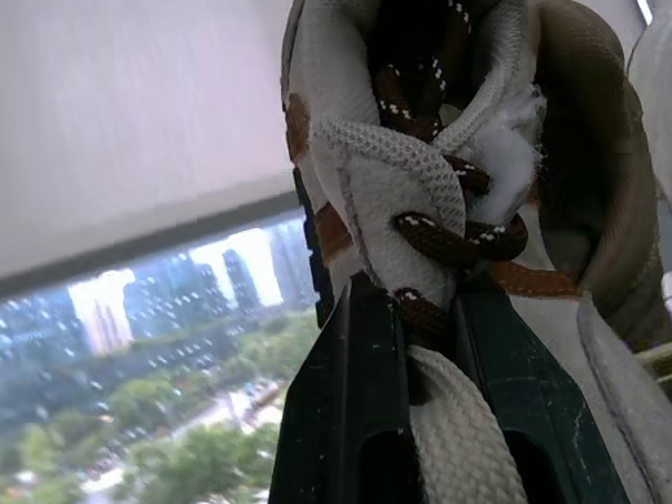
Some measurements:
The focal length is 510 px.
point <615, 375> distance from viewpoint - 7 cm.
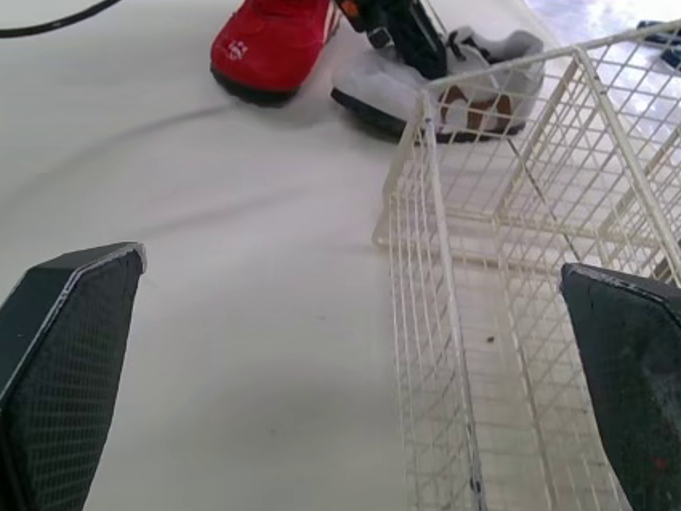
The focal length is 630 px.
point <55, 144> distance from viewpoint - 37 cm.
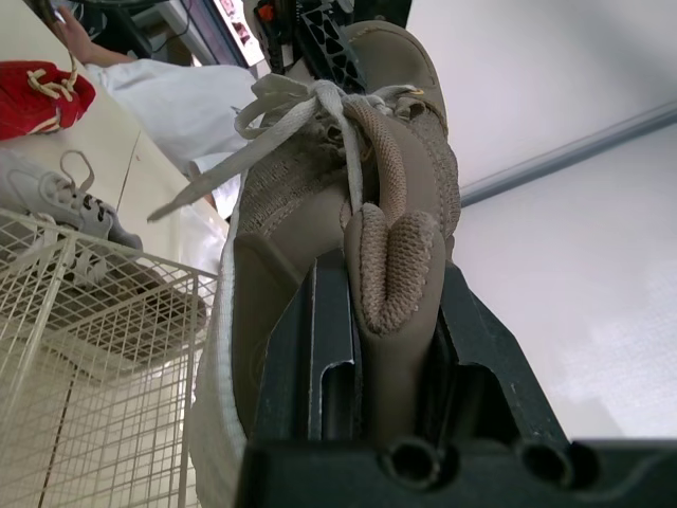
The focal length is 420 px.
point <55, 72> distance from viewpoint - 44 cm.
